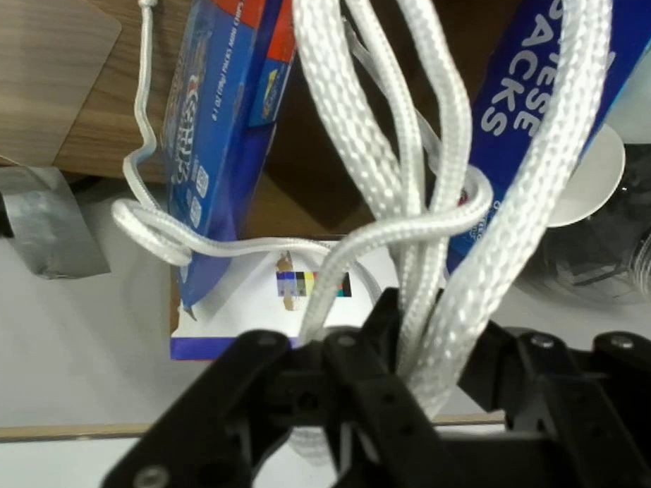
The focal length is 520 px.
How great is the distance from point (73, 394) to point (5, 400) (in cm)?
3.1

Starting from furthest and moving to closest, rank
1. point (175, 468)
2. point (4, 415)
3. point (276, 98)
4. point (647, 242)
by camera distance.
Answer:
point (647, 242) > point (4, 415) > point (276, 98) > point (175, 468)

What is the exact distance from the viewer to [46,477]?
23.0 centimetres

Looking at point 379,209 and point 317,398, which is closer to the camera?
point 317,398

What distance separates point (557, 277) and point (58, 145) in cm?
47.3

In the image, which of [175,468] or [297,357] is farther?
[297,357]

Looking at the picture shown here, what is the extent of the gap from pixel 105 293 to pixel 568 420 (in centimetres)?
31.2

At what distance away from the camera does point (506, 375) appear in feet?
0.45

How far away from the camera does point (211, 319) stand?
25.0cm

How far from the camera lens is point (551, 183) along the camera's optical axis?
13.3cm

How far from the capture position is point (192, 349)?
24.0 centimetres

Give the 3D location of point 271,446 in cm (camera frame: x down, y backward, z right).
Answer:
(4.6, -11.7, -1.2)

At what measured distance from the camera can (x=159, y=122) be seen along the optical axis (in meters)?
0.40

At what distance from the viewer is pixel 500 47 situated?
29.4cm

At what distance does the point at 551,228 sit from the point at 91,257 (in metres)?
0.41

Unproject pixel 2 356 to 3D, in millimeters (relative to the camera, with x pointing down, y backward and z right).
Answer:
(60, -275, -173)

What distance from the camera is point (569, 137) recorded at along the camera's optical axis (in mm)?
131

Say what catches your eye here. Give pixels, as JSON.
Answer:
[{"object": "ropes", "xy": [519, 202]}]
